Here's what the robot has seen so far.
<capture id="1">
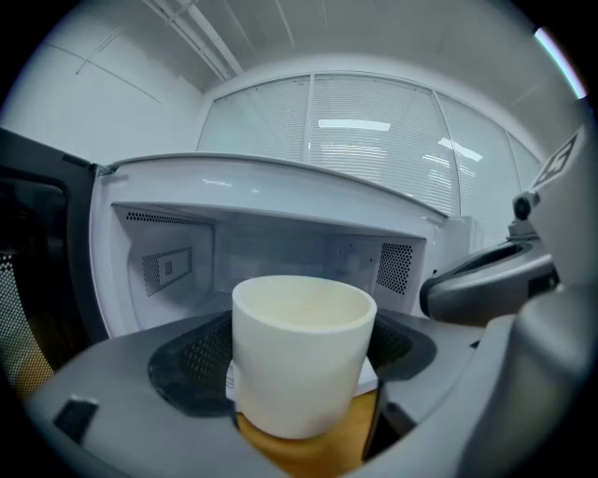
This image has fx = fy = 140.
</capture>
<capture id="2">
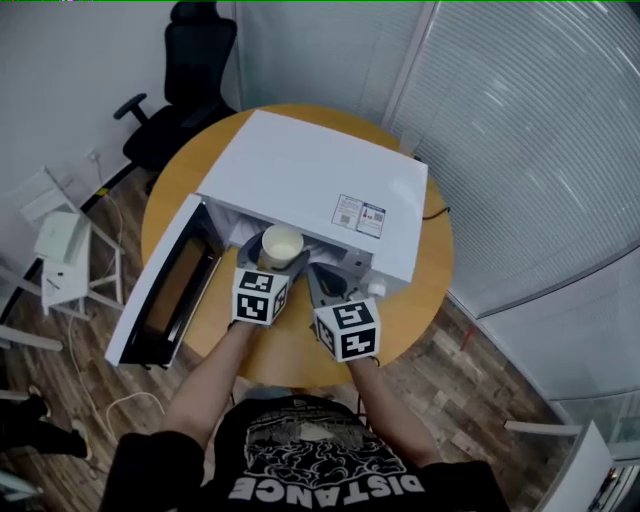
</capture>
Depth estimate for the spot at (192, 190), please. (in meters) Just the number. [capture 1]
0.072
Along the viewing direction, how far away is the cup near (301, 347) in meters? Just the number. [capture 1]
0.043
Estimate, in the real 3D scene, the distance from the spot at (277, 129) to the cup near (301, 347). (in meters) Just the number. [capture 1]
1.268
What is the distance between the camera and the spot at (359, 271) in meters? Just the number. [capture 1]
0.221
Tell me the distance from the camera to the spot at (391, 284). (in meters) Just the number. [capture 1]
0.154
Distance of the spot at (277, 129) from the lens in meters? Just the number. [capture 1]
0.922
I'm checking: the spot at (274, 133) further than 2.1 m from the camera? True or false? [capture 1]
false
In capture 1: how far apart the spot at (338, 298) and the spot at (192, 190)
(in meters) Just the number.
0.117
